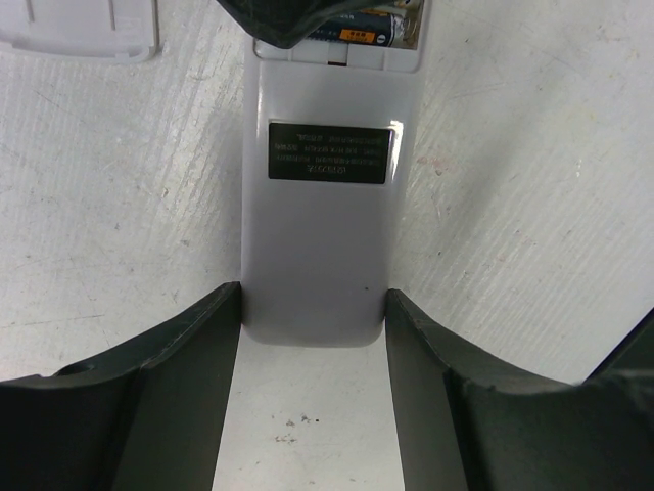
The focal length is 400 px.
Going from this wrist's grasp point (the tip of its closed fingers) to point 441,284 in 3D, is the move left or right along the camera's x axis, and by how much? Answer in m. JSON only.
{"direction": "right", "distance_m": 0.053}

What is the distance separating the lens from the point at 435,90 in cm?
13.4

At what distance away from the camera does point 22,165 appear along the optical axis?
13.6cm

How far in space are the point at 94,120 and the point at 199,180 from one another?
0.126 feet

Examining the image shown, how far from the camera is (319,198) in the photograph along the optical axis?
0.128 metres

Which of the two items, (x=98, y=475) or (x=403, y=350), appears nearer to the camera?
(x=98, y=475)

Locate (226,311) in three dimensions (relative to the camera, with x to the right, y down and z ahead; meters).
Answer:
(-0.031, 0.019, 0.127)

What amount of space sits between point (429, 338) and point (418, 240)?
0.068 metres

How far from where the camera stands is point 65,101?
5.07 inches

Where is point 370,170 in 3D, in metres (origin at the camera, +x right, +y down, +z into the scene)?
(0.014, -0.025, 0.125)

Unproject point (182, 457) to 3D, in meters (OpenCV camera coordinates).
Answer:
(-0.032, 0.047, 0.089)

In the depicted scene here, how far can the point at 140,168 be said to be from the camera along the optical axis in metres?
0.139

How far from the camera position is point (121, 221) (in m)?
0.146

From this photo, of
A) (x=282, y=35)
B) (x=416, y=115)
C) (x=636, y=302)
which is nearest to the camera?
(x=282, y=35)

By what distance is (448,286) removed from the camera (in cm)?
16.6

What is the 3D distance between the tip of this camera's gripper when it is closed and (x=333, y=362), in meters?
0.045

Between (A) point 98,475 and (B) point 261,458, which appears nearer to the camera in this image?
(A) point 98,475

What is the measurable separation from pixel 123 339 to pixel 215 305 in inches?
2.90

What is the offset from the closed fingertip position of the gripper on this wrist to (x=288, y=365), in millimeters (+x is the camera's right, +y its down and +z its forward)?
(-11, 34, 29)

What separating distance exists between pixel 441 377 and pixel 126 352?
64 mm

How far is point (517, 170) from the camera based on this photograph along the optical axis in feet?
0.483

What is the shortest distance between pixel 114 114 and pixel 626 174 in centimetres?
18.5

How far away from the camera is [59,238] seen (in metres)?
0.148

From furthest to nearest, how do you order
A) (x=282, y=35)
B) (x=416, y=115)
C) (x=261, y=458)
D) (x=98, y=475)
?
(x=261, y=458), (x=416, y=115), (x=282, y=35), (x=98, y=475)

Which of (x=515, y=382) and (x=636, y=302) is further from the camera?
(x=636, y=302)

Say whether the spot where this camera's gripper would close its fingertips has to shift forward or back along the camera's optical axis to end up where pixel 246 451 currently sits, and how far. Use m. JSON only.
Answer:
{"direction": "forward", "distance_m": 0.049}

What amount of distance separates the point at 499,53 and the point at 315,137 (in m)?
0.068
